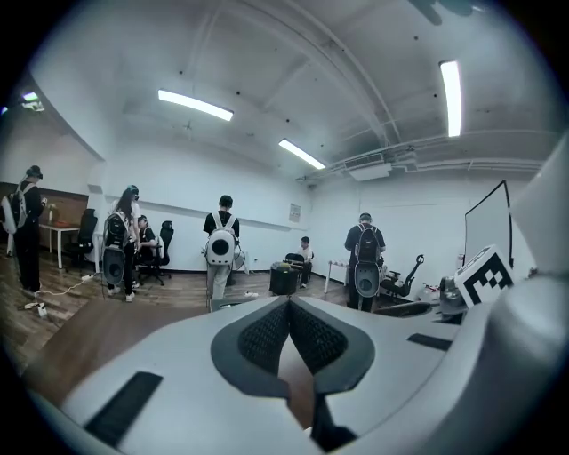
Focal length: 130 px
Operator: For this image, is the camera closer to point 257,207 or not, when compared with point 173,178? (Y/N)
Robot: N.
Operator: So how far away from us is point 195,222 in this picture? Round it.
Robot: Around 289cm.
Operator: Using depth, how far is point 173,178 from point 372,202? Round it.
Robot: Around 504cm.
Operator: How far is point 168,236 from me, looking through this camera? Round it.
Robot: Around 217cm.
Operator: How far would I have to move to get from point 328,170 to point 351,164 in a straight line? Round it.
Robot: Around 88cm.
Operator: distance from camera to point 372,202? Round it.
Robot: Around 326cm.
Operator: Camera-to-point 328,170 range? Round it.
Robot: Around 366cm.
